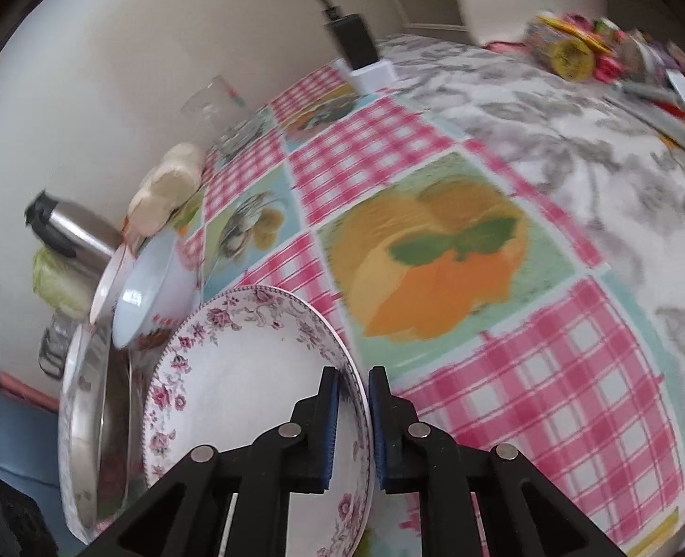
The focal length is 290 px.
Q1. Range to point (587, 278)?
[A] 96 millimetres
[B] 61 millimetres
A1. A

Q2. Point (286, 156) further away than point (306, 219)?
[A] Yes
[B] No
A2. A

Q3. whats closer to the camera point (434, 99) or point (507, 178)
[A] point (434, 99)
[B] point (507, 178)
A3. B

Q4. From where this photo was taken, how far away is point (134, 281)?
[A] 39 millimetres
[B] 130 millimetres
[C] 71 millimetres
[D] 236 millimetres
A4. D

